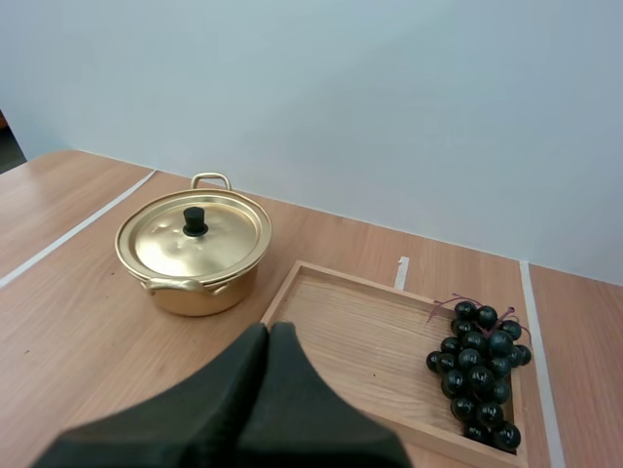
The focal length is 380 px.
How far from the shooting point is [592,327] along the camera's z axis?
0.452 meters

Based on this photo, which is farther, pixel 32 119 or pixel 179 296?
pixel 32 119

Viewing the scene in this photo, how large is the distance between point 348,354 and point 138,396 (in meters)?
0.205

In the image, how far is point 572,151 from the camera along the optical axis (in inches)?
17.20

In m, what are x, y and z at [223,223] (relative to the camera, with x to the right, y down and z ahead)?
(-0.105, -0.016, 0.439)

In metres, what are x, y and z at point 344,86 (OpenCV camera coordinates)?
(0.038, -0.193, 0.478)

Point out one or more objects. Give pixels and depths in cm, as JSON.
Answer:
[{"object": "wooden tray", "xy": [350, 327], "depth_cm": 41.8}, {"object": "worktop", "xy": [68, 323], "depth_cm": 40.4}, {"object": "pot", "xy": [196, 257], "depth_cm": 39.2}]

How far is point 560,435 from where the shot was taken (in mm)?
346

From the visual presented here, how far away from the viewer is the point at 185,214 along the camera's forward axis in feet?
1.334

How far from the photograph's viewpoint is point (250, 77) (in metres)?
0.512

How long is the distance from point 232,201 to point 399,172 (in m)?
0.231

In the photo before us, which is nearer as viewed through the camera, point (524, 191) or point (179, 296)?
point (179, 296)

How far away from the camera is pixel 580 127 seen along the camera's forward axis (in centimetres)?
42.1

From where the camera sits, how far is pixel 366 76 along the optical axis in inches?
18.20

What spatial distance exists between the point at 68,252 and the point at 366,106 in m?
0.433

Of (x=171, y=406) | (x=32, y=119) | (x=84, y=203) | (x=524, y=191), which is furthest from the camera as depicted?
(x=32, y=119)

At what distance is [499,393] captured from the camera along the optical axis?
0.315 meters

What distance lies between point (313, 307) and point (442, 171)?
9.83 inches
